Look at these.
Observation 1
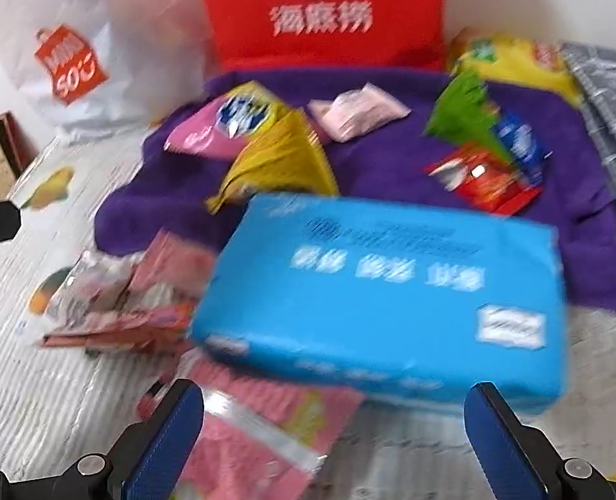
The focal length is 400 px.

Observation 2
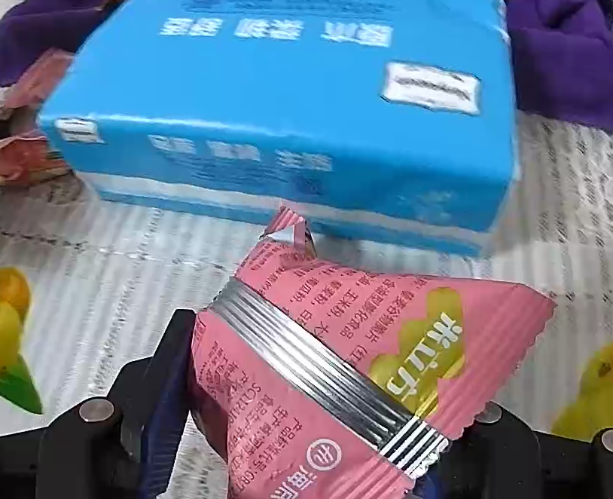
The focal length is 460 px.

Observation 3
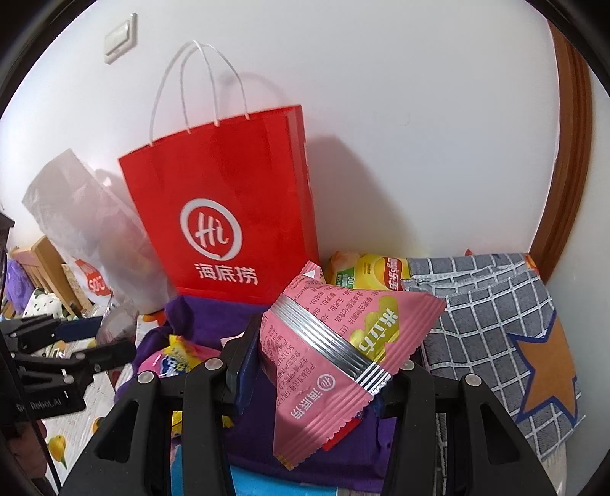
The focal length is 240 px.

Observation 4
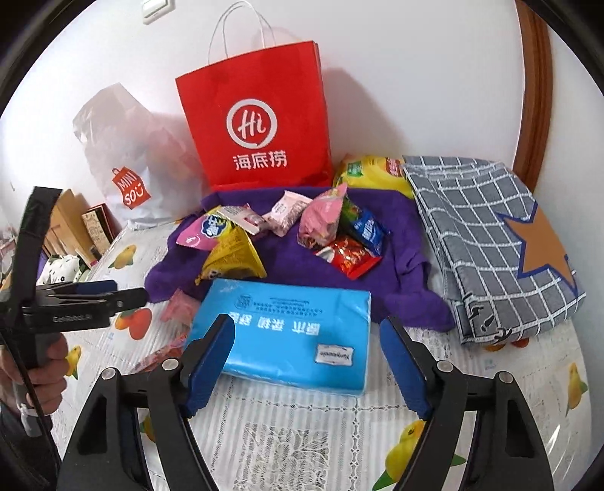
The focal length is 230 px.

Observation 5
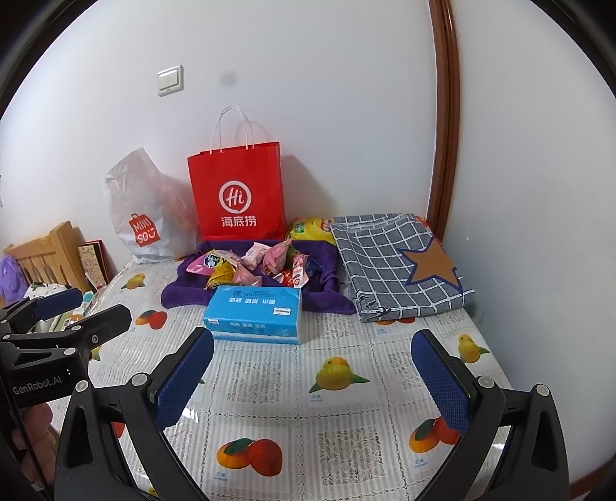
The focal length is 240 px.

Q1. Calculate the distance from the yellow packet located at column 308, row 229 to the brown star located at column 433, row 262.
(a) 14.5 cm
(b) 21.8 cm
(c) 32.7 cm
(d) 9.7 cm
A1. c

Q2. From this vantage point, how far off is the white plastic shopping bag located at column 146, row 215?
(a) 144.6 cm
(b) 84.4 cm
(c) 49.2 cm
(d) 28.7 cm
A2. c

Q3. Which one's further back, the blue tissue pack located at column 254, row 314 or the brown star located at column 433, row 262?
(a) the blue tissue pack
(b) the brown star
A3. b

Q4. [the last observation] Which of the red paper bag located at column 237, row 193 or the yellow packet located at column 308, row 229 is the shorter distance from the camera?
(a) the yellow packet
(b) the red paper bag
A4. b

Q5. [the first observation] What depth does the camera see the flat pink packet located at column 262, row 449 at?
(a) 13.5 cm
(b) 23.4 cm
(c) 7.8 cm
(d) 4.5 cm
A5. a

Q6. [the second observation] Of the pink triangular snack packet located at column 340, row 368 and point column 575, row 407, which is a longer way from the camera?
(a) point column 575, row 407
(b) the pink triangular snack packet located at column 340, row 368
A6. a

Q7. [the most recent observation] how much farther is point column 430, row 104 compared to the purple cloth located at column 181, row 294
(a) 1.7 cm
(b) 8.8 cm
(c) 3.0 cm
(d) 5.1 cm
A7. b

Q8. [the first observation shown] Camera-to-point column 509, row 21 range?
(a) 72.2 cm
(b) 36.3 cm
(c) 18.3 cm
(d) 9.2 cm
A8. b

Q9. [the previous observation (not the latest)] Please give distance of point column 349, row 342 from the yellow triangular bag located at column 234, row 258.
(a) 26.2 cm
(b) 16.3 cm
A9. b

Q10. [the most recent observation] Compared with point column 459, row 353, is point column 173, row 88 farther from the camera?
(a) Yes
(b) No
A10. a

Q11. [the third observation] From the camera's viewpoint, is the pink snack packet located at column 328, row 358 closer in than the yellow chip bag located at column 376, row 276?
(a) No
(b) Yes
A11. b

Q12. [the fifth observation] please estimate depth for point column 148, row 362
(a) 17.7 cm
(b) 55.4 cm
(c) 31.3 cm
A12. c

